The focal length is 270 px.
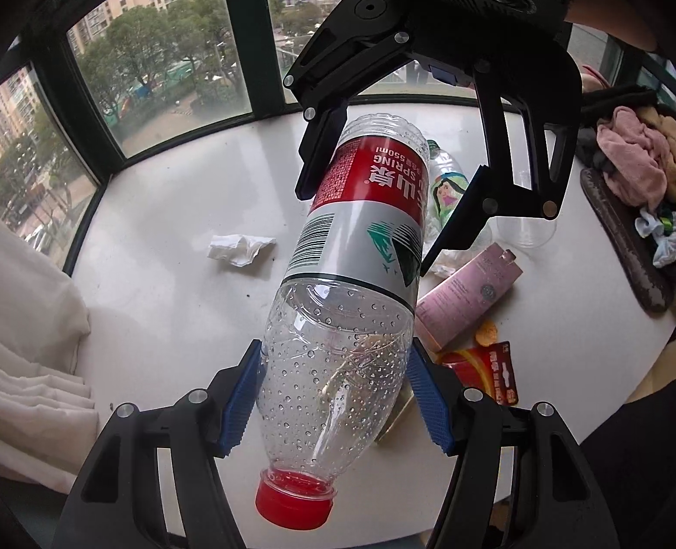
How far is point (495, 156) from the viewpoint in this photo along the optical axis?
86 mm

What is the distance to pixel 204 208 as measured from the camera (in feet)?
1.331

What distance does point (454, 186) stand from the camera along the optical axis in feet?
1.050

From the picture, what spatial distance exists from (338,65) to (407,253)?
99mm

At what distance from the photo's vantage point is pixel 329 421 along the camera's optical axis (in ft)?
0.259

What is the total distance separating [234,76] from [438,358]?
0.659 m

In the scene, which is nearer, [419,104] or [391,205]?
[391,205]

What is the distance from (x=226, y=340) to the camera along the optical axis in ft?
0.965

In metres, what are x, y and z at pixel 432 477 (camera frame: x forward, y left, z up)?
(0.206, -0.100, -0.212)

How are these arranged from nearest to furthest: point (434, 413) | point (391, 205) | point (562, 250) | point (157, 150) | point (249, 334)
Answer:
point (434, 413) < point (391, 205) < point (249, 334) < point (562, 250) < point (157, 150)

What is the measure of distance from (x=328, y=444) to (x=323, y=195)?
0.102 meters

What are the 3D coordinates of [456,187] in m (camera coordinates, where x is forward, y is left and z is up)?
(0.319, -0.158, 0.116)

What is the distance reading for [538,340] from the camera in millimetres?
269

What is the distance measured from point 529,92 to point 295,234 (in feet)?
1.077

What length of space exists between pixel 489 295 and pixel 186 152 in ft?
2.154

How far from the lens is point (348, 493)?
0.205m

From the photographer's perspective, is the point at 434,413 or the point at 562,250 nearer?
the point at 434,413

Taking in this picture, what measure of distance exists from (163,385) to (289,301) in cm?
29.6

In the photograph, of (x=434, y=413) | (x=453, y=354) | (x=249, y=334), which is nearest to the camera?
(x=434, y=413)

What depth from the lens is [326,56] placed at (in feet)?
0.324

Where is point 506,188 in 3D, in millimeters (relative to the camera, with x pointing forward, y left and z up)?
(91, -70, 36)

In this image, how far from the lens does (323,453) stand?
7.7cm
